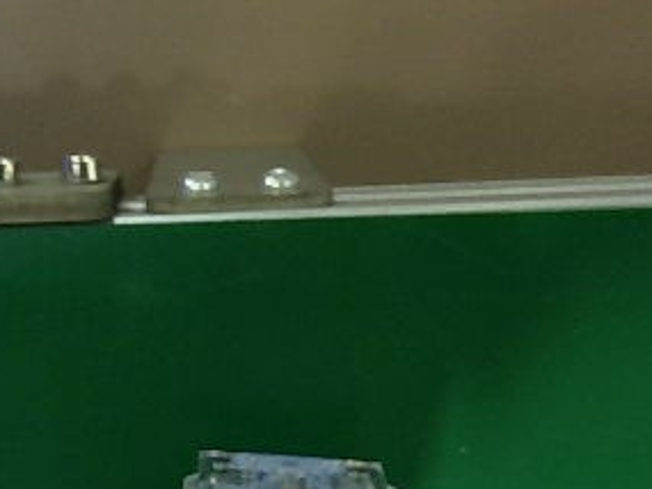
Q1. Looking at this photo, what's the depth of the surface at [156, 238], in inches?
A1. 7 inches

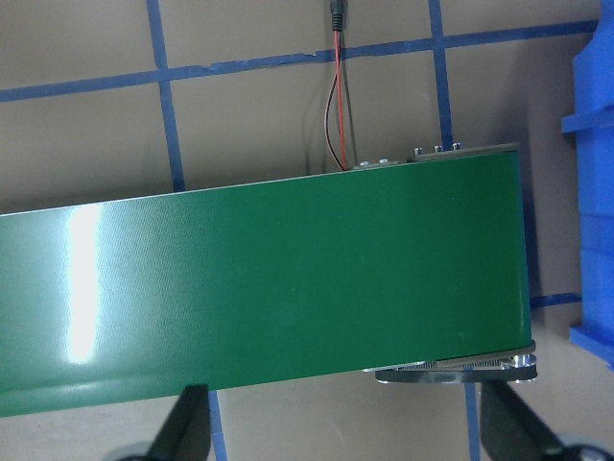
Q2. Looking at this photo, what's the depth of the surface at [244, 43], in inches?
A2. 15 inches

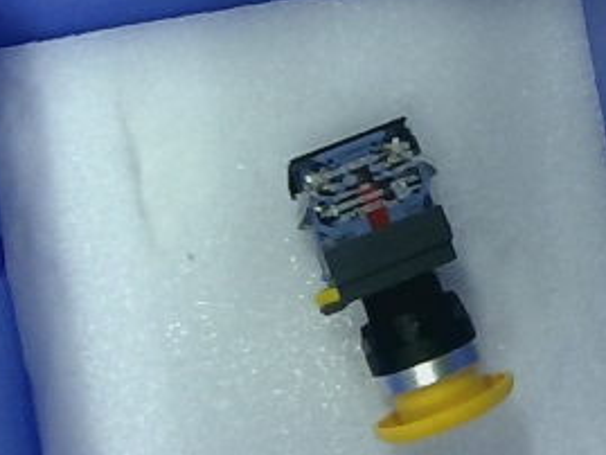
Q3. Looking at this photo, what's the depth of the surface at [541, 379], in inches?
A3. 12 inches

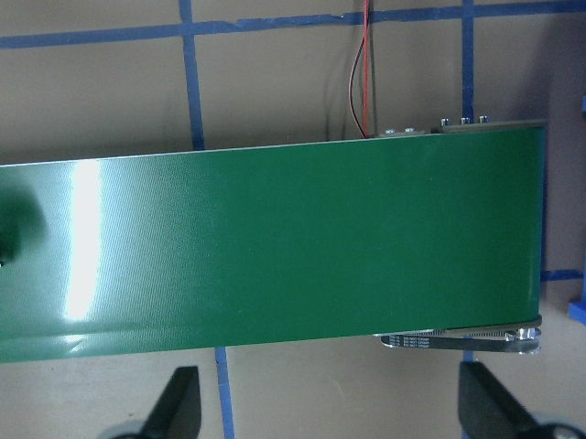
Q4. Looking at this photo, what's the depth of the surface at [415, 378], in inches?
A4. 16 inches

